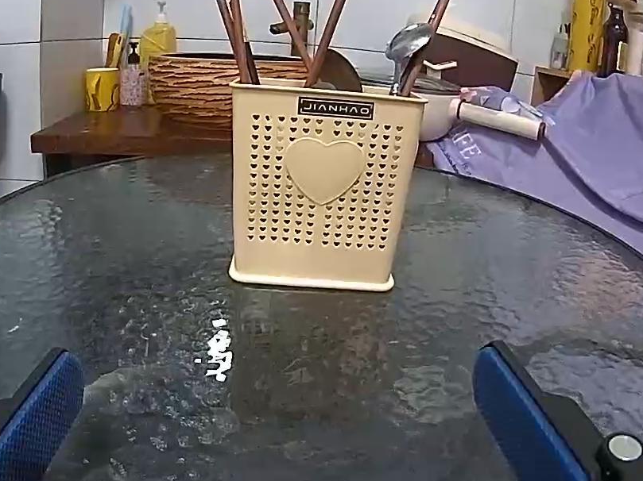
If the cream utensil holder at (322, 163) had to go to where the metal spoon at (410, 40) is, what would the move be in the camera's left/right, up/down and forward/back directions? Give it in centimetres. Count right and down and forward as positive.
=> 8.0, -10.9, 3.5
Is the cream utensil holder at (322, 163) slimmer than 7.2 cm? True or false?
=> false
